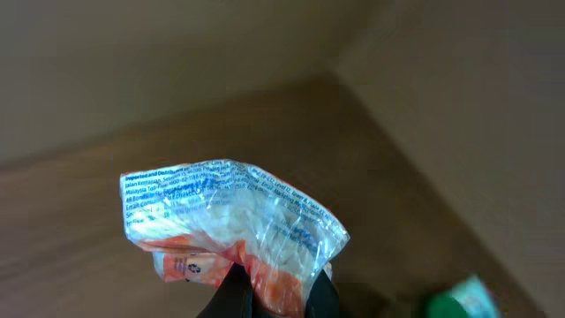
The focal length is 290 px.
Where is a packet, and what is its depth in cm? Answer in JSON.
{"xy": [214, 215], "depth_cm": 8.0}
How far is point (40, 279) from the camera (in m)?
0.25
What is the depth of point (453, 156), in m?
0.52
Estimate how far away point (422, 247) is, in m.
0.46
